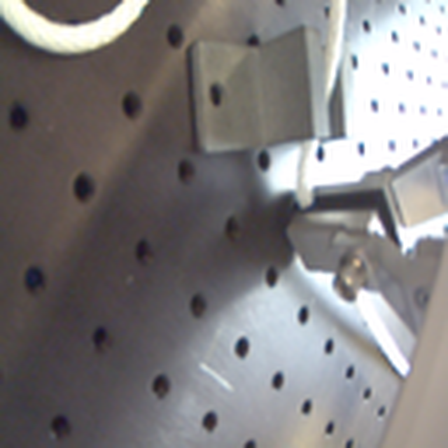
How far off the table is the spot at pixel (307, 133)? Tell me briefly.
Measured up from the table, the spot at pixel (307, 133) is at 2.5 cm.
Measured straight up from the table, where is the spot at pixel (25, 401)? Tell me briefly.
The spot at pixel (25, 401) is 0.0 cm above the table.
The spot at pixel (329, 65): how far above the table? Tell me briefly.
Measured up from the table, the spot at pixel (329, 65) is at 2.7 cm.
